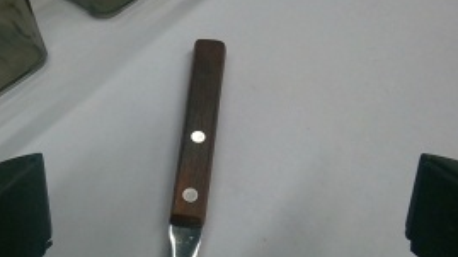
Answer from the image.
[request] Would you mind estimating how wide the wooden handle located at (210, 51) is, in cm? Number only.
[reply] 1.4
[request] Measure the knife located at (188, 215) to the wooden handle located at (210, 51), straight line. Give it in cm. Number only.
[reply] 8.6
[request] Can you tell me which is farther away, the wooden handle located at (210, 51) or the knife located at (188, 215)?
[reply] wooden handle
